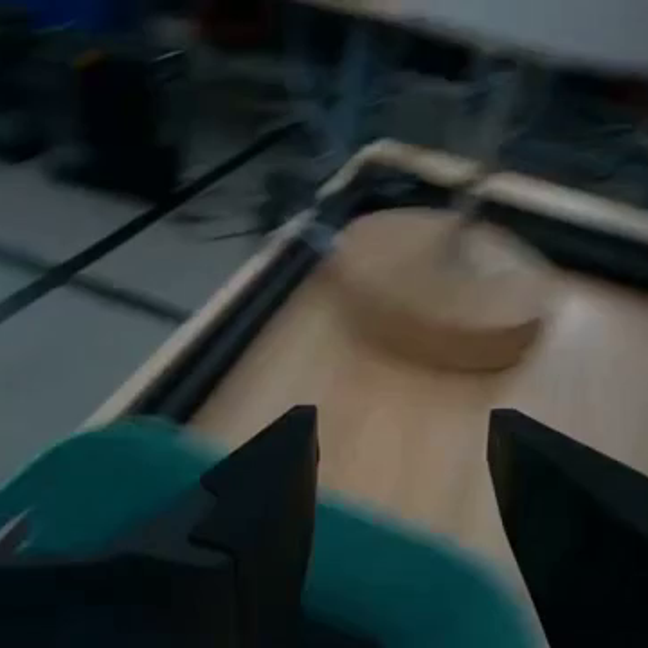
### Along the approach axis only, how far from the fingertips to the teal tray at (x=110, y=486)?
It's 68 millimetres.

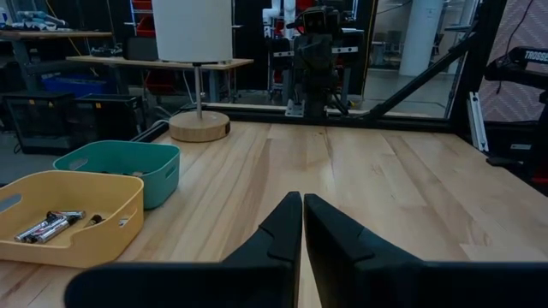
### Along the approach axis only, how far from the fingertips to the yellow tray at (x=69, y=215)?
It's 202 millimetres.

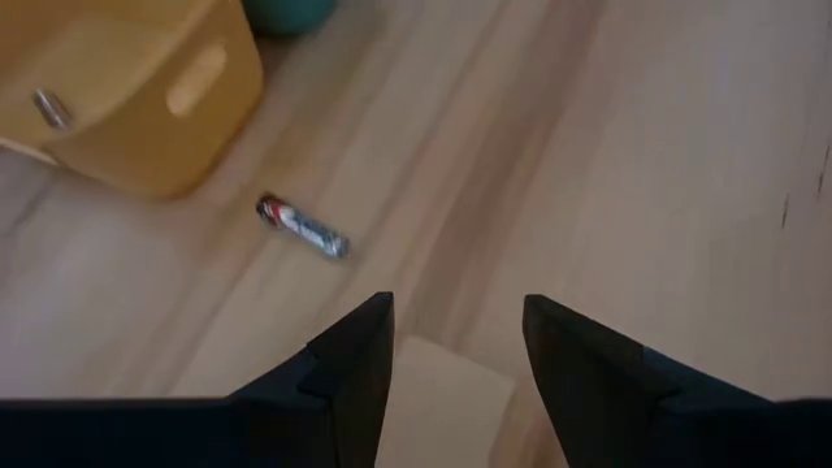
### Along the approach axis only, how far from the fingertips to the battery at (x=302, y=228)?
It's 65 millimetres.

